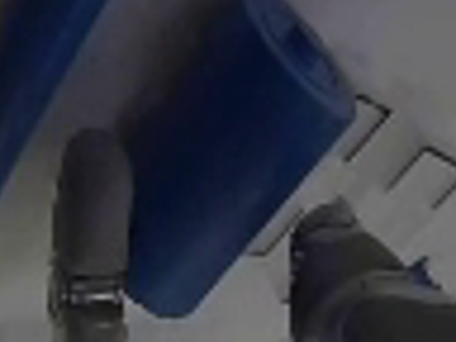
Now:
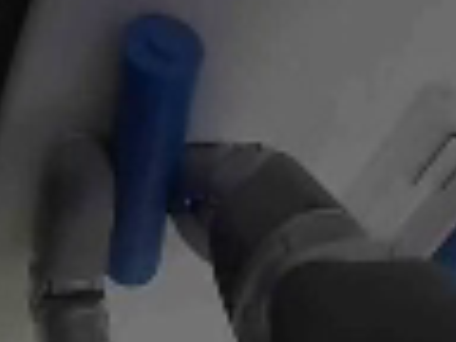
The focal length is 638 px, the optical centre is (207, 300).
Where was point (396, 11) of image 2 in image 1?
out of view
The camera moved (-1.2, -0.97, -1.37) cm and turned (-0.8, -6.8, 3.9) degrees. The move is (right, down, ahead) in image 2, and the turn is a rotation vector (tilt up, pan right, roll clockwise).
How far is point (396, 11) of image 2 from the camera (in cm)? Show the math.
In image 1: out of view, so can't triangulate
Depth by eye ≈ 13.5 cm
